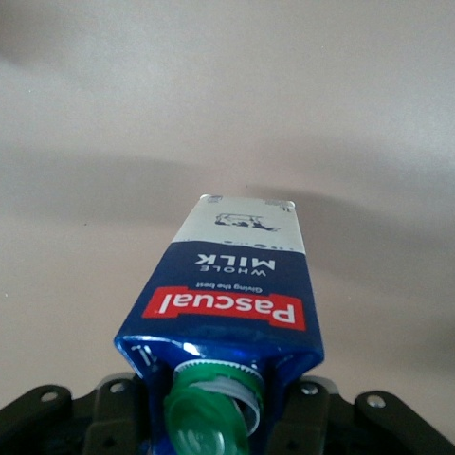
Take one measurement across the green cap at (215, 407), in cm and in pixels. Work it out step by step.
Physical size ≈ 2.9 cm
Edges: (164, 407), (261, 407)
Apparent size = 261 - 164 = 97 px
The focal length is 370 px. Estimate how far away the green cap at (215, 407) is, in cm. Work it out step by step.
Distance from the camera = focal length × physical size / apparent size = 370 × 2.9 / 97 = 11.1 cm
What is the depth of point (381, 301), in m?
0.495
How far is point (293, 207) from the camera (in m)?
0.237
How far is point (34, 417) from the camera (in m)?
0.099
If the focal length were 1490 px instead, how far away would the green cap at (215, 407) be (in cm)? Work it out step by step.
Distance from the camera = focal length × physical size / apparent size = 1490 × 2.9 / 97 = 44.5 cm
